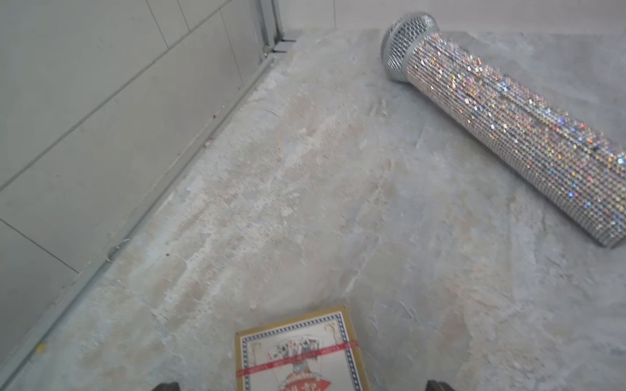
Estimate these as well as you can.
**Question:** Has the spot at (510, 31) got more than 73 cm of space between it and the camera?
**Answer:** No

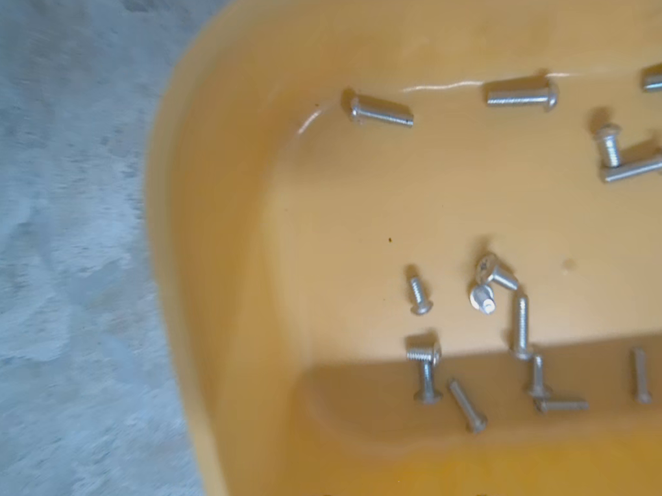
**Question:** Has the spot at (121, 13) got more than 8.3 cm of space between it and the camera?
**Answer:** Yes

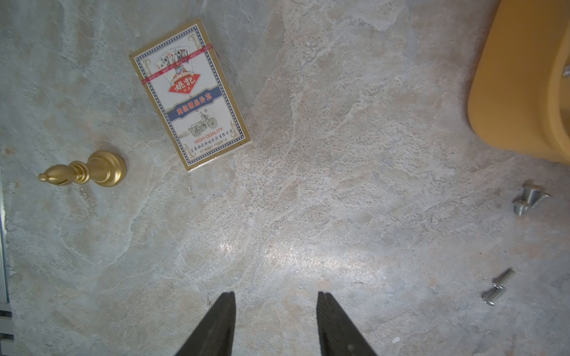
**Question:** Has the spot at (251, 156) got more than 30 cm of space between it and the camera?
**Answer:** No

